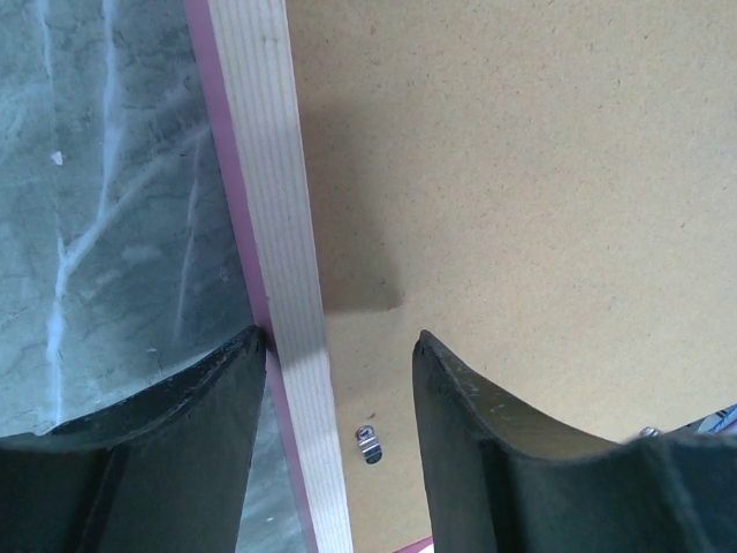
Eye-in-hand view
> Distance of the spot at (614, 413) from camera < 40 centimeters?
Yes.
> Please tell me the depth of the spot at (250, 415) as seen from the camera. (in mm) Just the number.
123
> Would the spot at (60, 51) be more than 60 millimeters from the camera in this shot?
Yes.
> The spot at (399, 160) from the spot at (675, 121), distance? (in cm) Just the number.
11.1
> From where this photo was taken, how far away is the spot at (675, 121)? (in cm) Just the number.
17.8
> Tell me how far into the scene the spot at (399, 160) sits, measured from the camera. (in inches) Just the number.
5.4
